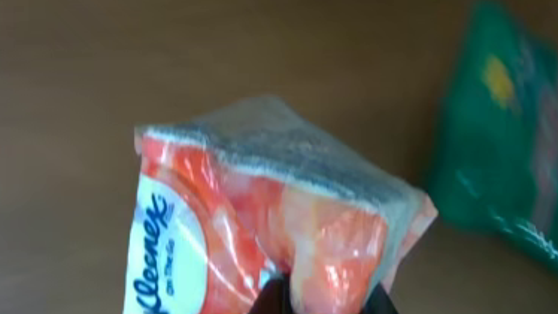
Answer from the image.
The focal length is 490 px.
(1) Range to point 527,3 in inches? Roughly is fine.
Solution: As far as I can tell, point 527,3 is 13 inches from the camera.
(2) Work out how far the orange tissue pack at 245,248 is from the camera's viewpoint. [inches] Roughly is fine.
Solution: In camera coordinates, the orange tissue pack at 245,248 has a depth of 4 inches.
(3) Depth of point 303,177 from the viewer in inches? Roughly is fine.
Solution: From the viewpoint of this photo, point 303,177 is 3 inches away.
(4) Point 72,153 and point 527,3: distance in inches? Roughly is fine.
Solution: A string stretched from point 72,153 to point 527,3 would measure 13 inches.
